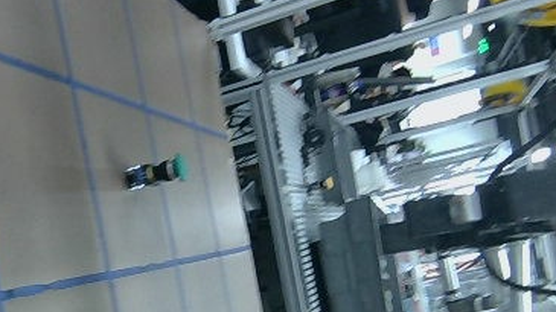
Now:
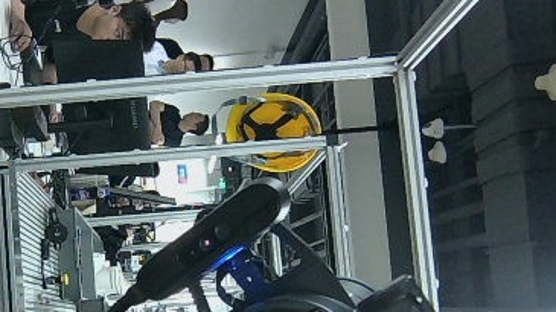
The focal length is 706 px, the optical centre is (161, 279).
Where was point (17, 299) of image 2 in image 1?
[286, 209]
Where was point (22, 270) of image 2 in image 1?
[286, 180]
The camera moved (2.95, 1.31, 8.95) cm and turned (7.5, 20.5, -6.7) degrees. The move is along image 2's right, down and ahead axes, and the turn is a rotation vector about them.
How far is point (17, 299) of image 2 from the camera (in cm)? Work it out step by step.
Match in image 1: (286, 209)
Lens distortion: small
With the camera's turn undone = (286, 209) rotated by (-7.5, -20.5, 6.7) degrees = (33, 303)
Disparity in x = 33 - 17 = 16 px
Pixels from centre = 33 - 161 = -128 px
Depth = (focal length * move right - pixels from centre * move ahead) / disparity = (706 * 2.95 - (-128) * 8.95) / 16 = (2082.7 - (-1145.6)) / 16 = 3228.3 / 16 = 201.8 cm
